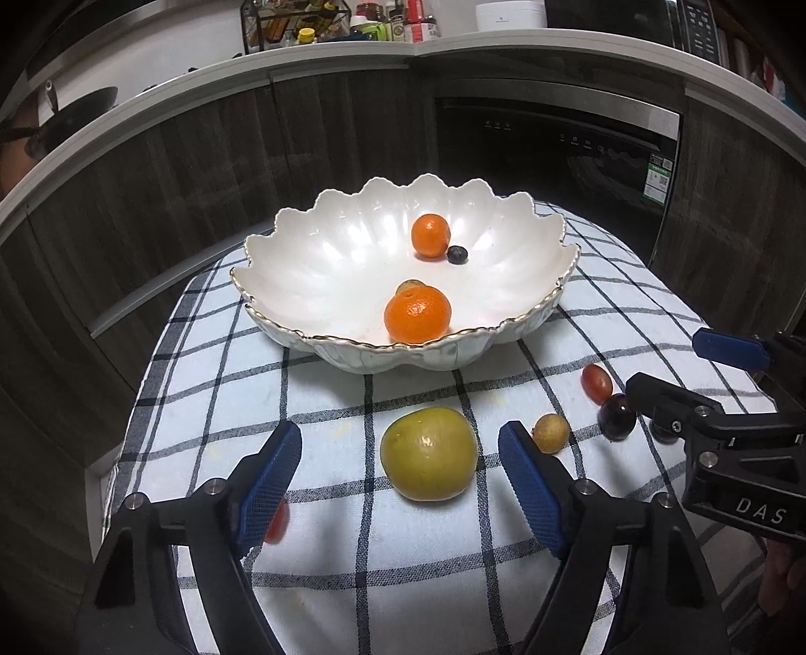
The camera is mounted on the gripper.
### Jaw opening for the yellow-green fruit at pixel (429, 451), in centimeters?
It's about 4.5 cm across.

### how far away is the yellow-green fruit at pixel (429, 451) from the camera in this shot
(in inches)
The camera is 5.1 in from the yellow-green fruit at pixel (429, 451).

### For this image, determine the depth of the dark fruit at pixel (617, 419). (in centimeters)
I'd say 15.0 cm.

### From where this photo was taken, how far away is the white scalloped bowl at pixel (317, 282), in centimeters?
Roughly 29.5 cm.

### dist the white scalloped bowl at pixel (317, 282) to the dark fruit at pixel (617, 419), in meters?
It comes to 0.278 m.

